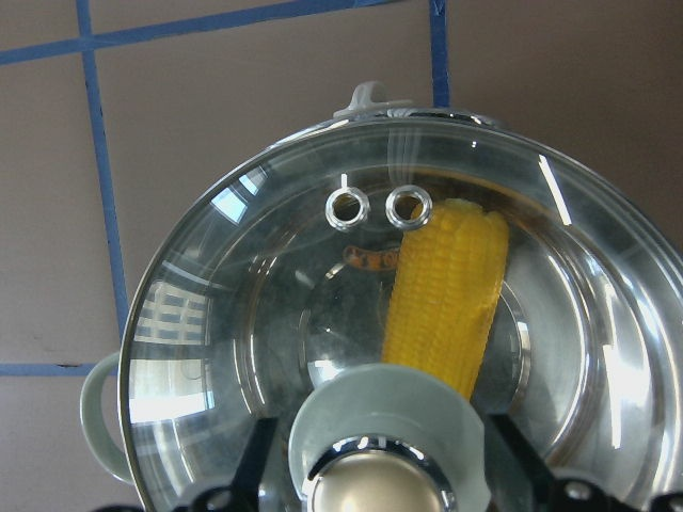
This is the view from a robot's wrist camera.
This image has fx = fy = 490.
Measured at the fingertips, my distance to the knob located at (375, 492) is 0.02 m.
